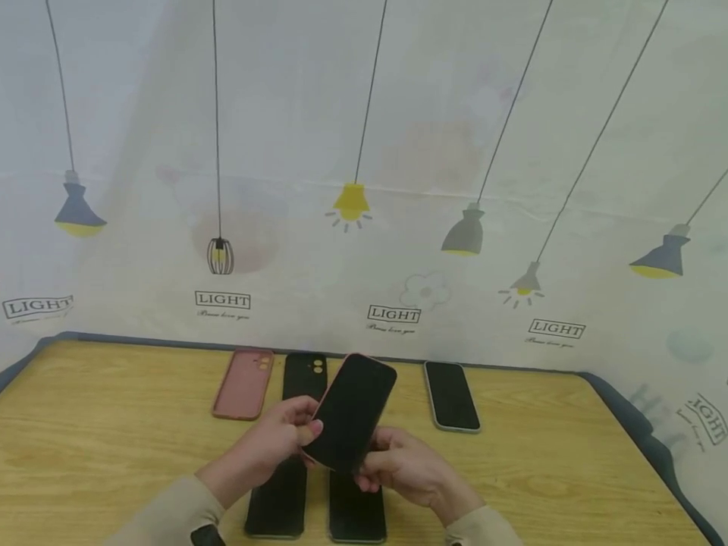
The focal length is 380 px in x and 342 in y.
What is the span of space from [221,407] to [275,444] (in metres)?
0.21

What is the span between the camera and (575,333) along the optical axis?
711mm

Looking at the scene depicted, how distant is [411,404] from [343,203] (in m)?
0.38

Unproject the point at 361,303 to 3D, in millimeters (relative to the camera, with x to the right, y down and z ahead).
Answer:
(-5, 57, 651)

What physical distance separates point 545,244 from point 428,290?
7.71 inches

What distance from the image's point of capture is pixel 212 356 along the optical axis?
0.66 metres

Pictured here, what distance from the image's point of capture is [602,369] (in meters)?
0.74

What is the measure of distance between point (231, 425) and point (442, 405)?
387 mm

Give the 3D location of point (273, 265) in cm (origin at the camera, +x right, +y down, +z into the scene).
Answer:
(-14.5, -1.4, 60.1)

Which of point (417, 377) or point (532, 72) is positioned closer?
point (532, 72)

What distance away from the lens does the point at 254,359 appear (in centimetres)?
66.5

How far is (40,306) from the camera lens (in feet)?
1.81

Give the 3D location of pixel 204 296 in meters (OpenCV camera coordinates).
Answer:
(-0.267, 0.044, 0.616)

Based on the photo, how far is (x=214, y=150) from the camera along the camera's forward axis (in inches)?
19.57

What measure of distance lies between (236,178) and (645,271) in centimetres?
63.8

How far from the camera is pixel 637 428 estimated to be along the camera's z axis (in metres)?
0.67

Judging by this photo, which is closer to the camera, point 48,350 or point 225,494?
point 225,494

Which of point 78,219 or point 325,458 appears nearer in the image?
point 78,219

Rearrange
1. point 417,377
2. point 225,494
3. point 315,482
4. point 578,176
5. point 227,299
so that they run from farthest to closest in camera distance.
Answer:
point 417,377
point 227,299
point 578,176
point 315,482
point 225,494

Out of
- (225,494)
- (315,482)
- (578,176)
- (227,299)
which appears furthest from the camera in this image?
(227,299)

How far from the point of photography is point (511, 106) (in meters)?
0.51

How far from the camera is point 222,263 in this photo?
23.12 inches

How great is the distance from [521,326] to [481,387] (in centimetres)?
13.9
